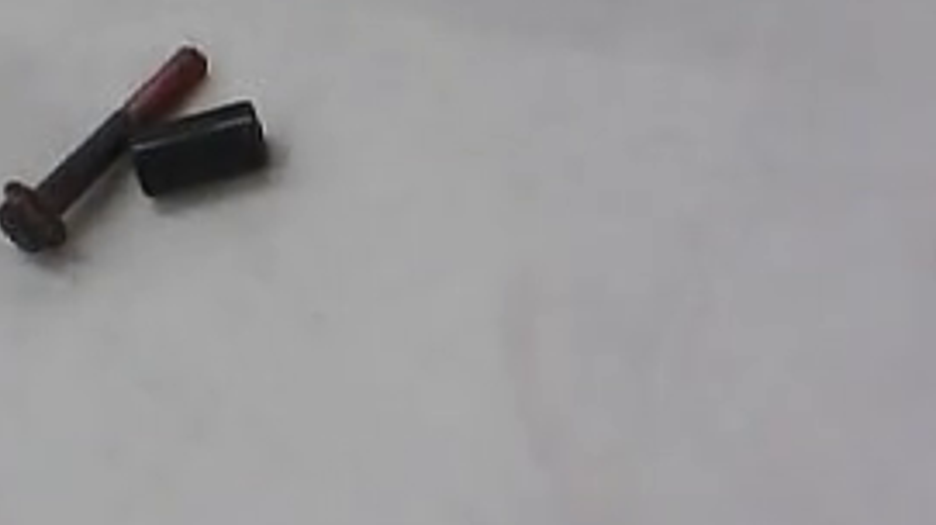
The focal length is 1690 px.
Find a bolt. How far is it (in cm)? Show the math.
Position in the image: (29, 219)
Endpoints: (11, 239), (196, 53)
Apparent span = √((196 − 11)² + (239 − 53)²) = 262 px
True span ≈ 7.4 cm
Depth = focal length × true span ÷ apparent span = 1690 × 7.4 ÷ 262 = 47.7 cm
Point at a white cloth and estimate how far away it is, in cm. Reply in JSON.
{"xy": [782, 464], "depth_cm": 39.5}
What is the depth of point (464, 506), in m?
0.40
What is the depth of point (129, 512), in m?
0.42
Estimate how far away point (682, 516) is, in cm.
39.3
